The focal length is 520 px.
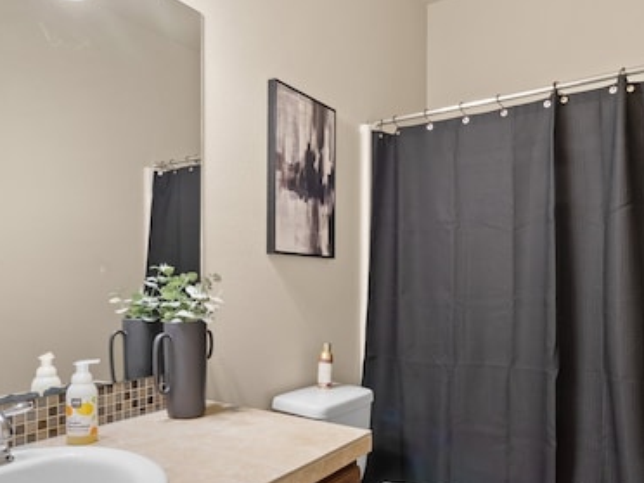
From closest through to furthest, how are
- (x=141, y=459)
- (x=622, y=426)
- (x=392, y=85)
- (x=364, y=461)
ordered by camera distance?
(x=141, y=459) → (x=622, y=426) → (x=364, y=461) → (x=392, y=85)

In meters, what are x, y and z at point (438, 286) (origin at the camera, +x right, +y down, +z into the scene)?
(0.46, 0.18, 2.09)

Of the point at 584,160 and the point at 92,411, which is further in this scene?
the point at 584,160

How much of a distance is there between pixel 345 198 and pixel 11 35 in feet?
4.43

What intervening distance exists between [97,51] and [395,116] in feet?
4.74

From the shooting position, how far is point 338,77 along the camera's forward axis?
2.15 m

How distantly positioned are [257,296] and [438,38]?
1934 millimetres

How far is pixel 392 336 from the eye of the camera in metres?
2.17

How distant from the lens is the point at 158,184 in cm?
137

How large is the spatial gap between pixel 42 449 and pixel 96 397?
0.14 meters

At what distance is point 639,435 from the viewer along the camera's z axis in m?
1.68

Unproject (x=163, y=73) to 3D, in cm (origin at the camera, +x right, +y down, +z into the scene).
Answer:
(-43, -45, 141)

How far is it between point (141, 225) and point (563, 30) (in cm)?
223

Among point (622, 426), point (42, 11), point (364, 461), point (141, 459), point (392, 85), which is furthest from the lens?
point (392, 85)

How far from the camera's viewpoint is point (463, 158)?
82.0 inches

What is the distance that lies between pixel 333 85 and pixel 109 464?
1.65 m

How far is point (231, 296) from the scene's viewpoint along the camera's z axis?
1562mm

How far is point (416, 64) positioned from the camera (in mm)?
2799

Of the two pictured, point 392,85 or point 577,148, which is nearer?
point 577,148

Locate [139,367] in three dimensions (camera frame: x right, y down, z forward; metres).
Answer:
(-0.46, 0.32, 1.27)

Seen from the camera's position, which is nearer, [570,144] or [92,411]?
[92,411]

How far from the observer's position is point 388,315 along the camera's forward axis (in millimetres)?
2182

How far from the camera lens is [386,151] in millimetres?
2278
